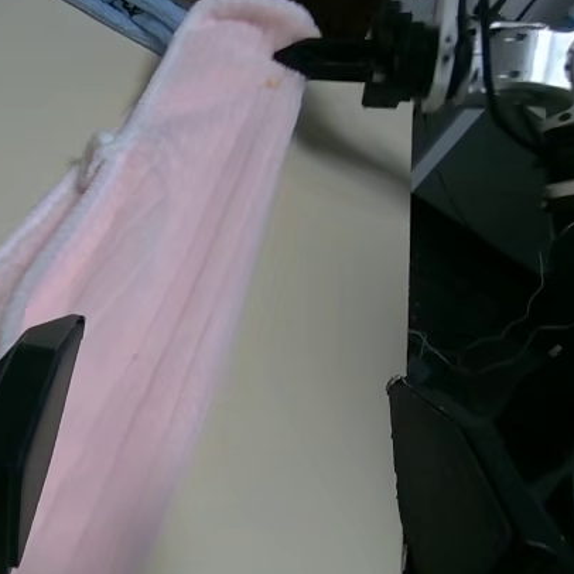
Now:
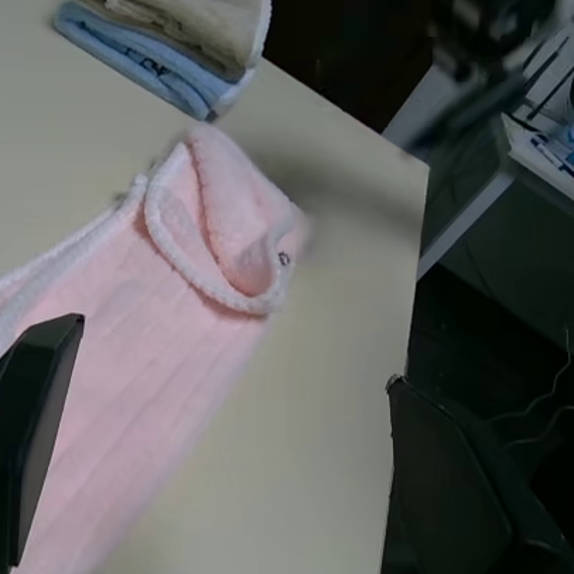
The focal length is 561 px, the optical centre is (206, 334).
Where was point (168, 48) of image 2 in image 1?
out of view
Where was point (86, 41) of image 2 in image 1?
out of view
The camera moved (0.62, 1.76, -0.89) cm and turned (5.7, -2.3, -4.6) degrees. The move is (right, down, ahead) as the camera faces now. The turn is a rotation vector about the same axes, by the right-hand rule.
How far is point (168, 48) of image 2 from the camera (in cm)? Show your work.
Match in image 1: out of view, so can't triangulate
Depth ~ 46.1 cm
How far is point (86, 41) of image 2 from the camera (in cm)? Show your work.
Match in image 1: out of view, so can't triangulate
Depth ~ 46.5 cm
